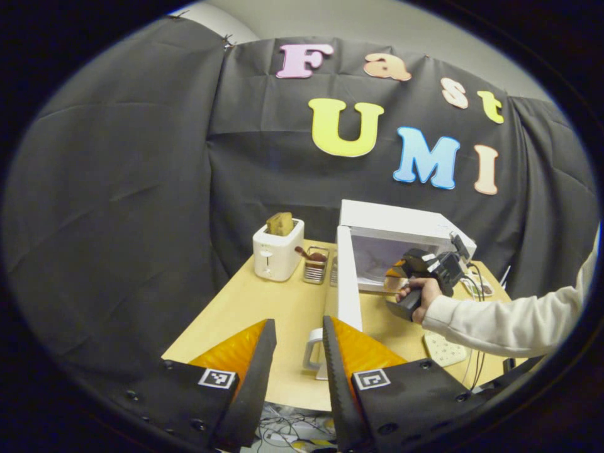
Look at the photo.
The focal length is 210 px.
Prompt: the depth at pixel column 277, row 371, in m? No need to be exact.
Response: 0.33 metres

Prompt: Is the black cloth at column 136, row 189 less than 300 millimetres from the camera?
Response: no

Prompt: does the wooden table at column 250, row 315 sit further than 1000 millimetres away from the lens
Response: no

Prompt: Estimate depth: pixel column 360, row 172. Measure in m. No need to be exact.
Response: 0.89 metres

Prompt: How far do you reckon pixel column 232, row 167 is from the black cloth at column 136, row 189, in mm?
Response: 475 millimetres

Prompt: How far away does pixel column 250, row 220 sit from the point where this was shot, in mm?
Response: 989 millimetres

